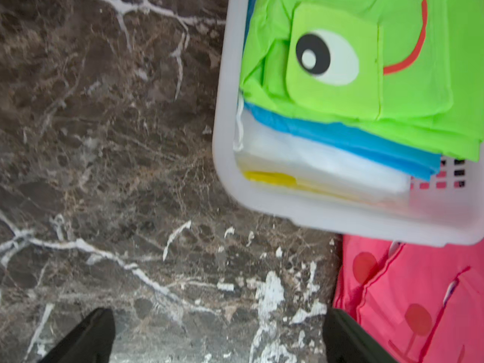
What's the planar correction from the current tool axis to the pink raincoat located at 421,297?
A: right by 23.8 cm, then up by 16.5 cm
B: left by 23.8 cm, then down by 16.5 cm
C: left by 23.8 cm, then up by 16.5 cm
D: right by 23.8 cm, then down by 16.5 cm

D

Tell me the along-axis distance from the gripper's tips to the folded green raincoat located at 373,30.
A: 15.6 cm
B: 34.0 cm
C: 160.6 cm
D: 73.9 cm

A

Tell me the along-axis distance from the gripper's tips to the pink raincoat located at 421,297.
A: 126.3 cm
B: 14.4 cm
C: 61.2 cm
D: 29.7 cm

B

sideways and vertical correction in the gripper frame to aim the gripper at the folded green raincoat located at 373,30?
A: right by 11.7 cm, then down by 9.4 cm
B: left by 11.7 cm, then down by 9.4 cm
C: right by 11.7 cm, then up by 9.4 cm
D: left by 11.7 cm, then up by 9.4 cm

C

